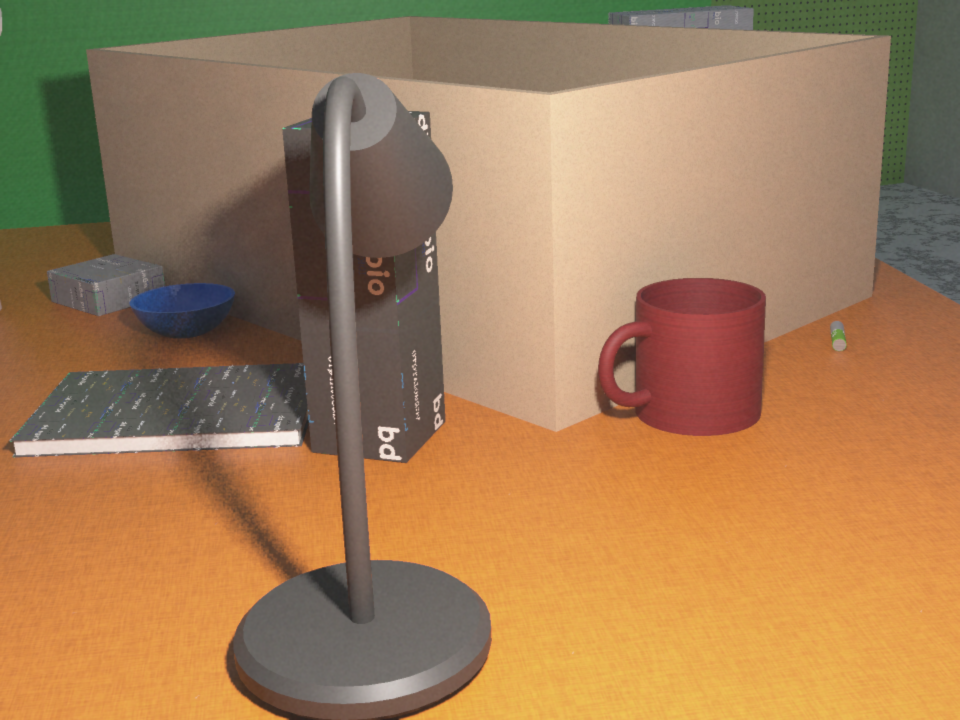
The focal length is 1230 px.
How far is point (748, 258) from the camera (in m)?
0.926
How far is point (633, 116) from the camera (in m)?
0.799
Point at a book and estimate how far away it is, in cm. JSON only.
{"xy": [169, 411], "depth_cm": 84.3}
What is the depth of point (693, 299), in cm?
85.3
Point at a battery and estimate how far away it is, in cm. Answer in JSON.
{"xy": [838, 336], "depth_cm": 94.3}
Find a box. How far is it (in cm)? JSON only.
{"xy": [103, 283], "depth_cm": 109.7}
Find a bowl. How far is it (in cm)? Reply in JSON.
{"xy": [183, 301], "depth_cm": 107.7}
